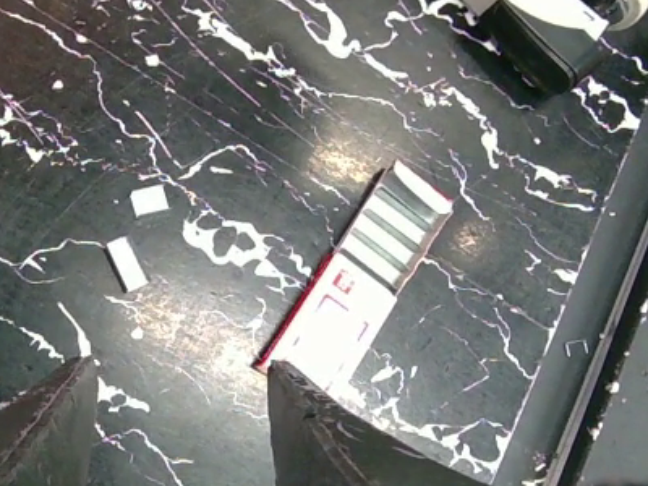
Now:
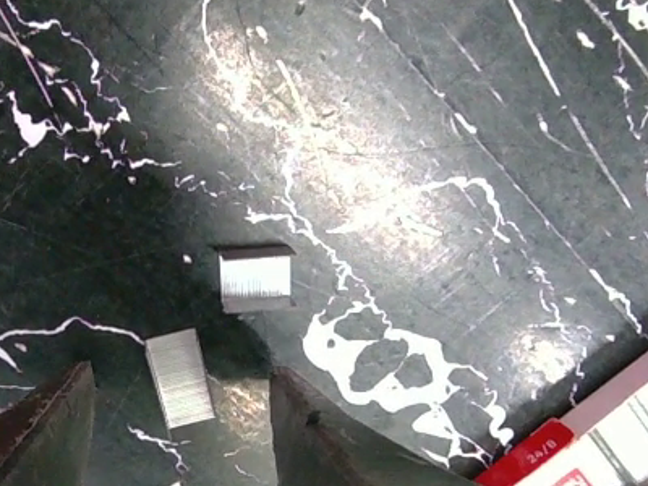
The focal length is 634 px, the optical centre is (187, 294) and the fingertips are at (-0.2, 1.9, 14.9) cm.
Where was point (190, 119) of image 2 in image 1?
[104, 140]
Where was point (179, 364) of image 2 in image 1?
[124, 257]
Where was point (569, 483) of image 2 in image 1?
[342, 279]
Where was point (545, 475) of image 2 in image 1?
[328, 276]
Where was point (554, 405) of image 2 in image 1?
[325, 249]
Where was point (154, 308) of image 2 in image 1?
[105, 229]
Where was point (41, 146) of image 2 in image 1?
[40, 161]
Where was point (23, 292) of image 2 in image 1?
[41, 230]
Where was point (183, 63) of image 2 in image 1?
[95, 119]
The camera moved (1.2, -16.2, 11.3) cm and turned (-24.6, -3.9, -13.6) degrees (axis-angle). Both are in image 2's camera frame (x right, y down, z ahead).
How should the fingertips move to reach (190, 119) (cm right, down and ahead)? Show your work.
Match in image 1: (104, 140)
Lens distortion: small
Corrected for the turn = (104, 140) rotated by (24.6, 3.9, 13.6) degrees = (218, -216)
Shift in y = -216 − 119 = -335 px
Pixels from centre = -216 − 294 = -510 px
Depth = (focal length × move down − pixels from centre × move ahead) ÷ shift = (634 × (-16.2) − (-510) × 11.3) ÷ (-335) = (-10270.8 − (-5763)) ÷ (-335) = -4507.8 ÷ (-335) = 13.5 cm
Right of the camera = (x − centre x) × depth ÷ focal length = (190 − 187) × 13.5 ÷ 634 = 0.1 cm
Down from the camera = (y − centre y) × depth ÷ focal length = (119 − 294) × 13.5 ÷ 634 = -3.7 cm
Offset = (right, down, depth) − fingertips = (0.1, -3.7, 13.5) − (-0.2, 1.9, 14.9) = (0.3, -5.6, -1.4) cm
Would closing now pinch that exact spot? no
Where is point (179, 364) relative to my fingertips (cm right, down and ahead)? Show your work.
Match in image 1: (124, 257)
Lens distortion: small
Corrected for the turn = (124, 257) rotated by (24.6, 3.9, 13.6) degrees = (209, -50)
Shift in y = -50 − 364 = -414 px
Pixels from centre = -50 − 294 = -344 px
Depth = (focal length × move down − pixels from centre × move ahead) ÷ shift = (634 × (-16.2) − (-344) × 11.3) ÷ (-414) = (-10270.8 − (-3887.2)) ÷ (-414) = -6383.6 ÷ (-414) = 15.4 cm
Right of the camera = (x − centre x) × depth ÷ focal length = (179 − 187) × 15.4 ÷ 634 = -0.2 cm
Down from the camera = (y − centre y) × depth ÷ focal length = (364 − 294) × 15.4 ÷ 634 = 1.7 cm
Offset = (right, down, depth) − fingertips = (-0.2, 1.7, 15.4) − (-0.2, 1.9, 14.9) = (0.0, -0.2, 0.5) cm
Would closing now pinch that exact spot? maybe
